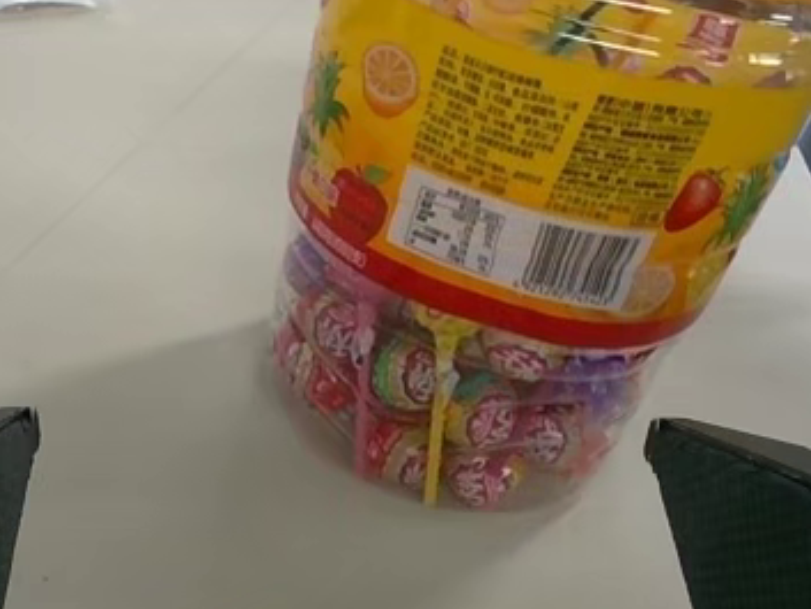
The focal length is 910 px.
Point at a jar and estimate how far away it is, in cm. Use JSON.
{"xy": [580, 37], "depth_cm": 19.2}
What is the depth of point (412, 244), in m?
0.234
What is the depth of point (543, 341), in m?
0.237
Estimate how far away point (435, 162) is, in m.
0.219
